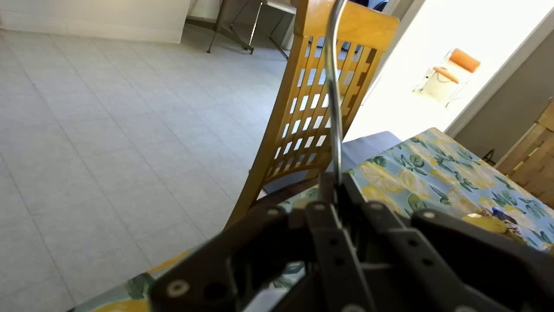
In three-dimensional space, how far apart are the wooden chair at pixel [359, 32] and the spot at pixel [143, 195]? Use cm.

Straight line: 98 cm.

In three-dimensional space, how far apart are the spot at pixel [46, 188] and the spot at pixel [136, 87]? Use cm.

Straight line: 86 cm.

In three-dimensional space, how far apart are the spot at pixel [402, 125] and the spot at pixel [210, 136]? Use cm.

Straight line: 226 cm.

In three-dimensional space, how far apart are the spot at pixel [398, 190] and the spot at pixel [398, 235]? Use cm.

Straight line: 48 cm.

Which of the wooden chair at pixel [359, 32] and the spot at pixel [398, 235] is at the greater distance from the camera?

The farther one is the wooden chair at pixel [359, 32].

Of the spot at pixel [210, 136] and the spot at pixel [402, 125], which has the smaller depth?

Looks like the spot at pixel [210, 136].

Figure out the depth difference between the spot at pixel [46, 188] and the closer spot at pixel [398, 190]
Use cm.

The gap is 56 cm.

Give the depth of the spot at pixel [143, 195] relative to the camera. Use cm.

The depth is 125 cm.

